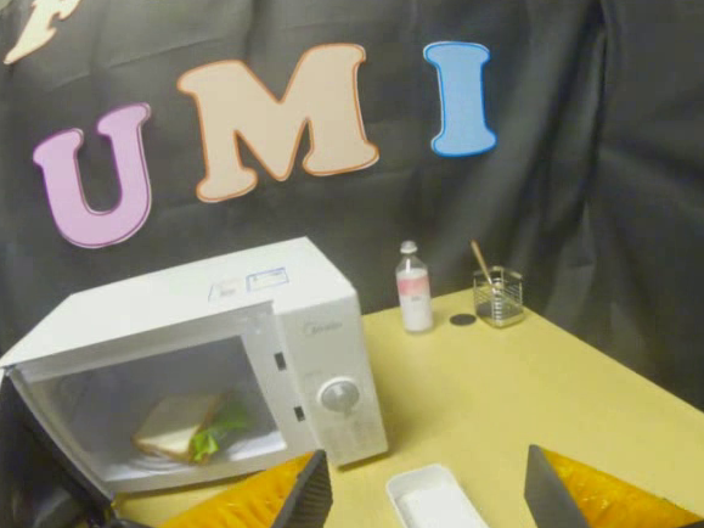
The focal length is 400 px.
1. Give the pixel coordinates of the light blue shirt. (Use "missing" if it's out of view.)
missing
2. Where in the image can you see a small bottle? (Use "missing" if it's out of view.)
(414,288)
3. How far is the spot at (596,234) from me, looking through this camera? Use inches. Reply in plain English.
35 in from the camera.
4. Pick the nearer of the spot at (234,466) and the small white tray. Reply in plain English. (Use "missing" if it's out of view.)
The small white tray, by the look of it.
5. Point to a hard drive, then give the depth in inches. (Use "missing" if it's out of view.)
missing
